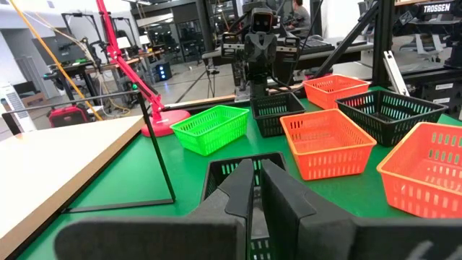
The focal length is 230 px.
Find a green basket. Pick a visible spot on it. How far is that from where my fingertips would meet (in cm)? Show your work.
Where the fingertips would meet: pixel (254, 172), depth ≈ 11.0 cm
Green basket: pixel (201, 136), depth ≈ 48.0 cm
Forward = object depth - fingertip depth = 48.0 - 11.0 = 37.0 cm
Right of the fingertips ≈ -7.5 cm
Down from the fingertips ≈ -1.1 cm
Straight-line distance = √(forward² + right² + down²) = √(37.0² + (-7.5)² + (-1.1)²) = 37.8 cm
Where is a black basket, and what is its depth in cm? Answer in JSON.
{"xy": [385, 112], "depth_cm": 52.3}
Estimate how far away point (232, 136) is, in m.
0.551
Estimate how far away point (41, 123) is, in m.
3.824
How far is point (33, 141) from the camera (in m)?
0.306
